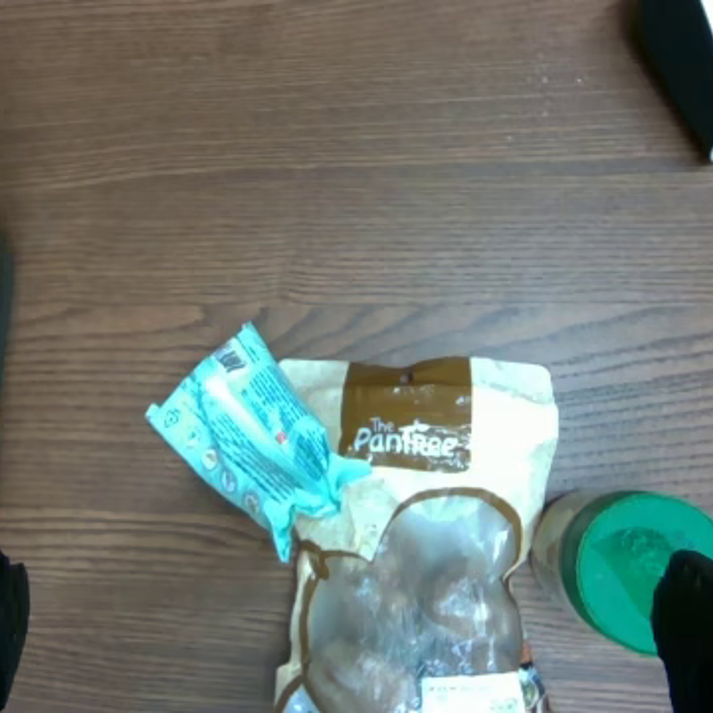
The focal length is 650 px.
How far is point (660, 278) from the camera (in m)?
0.367
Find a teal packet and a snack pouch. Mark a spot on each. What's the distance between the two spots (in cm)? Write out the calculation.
Teal packet: at (234, 422), depth ≈ 33.5 cm
Snack pouch: at (407, 624), depth ≈ 31.3 cm
Offset in the image plane ≈ 13.0 cm
Depth offset = 33.5 - 31.3 = 2.2 cm
Total distance = √(offset in the image plane² + depth offset²) = √(13.0² + 2.2²) = 13.2 cm
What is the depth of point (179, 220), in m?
0.402
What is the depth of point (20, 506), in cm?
37.7
